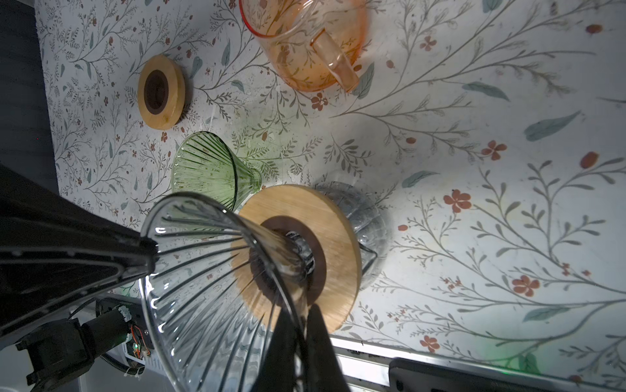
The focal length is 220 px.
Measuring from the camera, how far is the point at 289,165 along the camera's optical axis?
26.6 cm

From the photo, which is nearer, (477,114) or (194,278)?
(194,278)

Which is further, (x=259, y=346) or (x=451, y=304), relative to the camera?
(x=451, y=304)

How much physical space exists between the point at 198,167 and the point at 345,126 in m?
0.17

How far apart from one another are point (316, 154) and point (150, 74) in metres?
0.28

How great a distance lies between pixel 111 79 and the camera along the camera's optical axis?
1.405 feet

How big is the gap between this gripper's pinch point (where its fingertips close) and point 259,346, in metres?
0.06

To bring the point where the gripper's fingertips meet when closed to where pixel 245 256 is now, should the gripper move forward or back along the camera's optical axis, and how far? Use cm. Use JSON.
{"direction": "forward", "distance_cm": 5.2}

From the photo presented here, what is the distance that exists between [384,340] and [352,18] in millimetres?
313

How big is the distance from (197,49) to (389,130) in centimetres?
29.5

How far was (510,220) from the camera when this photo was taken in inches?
7.00

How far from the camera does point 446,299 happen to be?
0.20 meters

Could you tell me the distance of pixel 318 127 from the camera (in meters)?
0.25

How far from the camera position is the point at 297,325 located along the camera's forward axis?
0.07 m

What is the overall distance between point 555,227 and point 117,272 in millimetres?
292

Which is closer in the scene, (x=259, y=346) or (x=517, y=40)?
(x=259, y=346)

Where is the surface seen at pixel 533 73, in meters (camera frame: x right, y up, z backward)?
(0.176, 0.084, -0.167)

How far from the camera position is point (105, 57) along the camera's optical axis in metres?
0.43

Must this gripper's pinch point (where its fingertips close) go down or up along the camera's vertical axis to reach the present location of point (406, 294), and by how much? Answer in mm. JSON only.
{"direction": "down", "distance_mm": 45}

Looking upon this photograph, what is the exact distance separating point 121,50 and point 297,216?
1.636ft

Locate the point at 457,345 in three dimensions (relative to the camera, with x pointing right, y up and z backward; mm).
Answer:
(142, -131, -200)

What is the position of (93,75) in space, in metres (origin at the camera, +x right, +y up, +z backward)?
(-0.433, 0.226, -0.457)

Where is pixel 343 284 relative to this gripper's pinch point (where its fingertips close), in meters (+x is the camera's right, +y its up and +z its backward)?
(0.026, -0.002, -0.038)

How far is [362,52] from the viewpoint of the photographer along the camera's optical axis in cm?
22.1

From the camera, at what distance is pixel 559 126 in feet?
0.53

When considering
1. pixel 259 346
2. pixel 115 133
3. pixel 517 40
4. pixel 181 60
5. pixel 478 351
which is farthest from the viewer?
pixel 115 133

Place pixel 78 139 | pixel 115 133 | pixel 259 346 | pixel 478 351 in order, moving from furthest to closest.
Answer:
pixel 78 139 > pixel 115 133 > pixel 478 351 > pixel 259 346
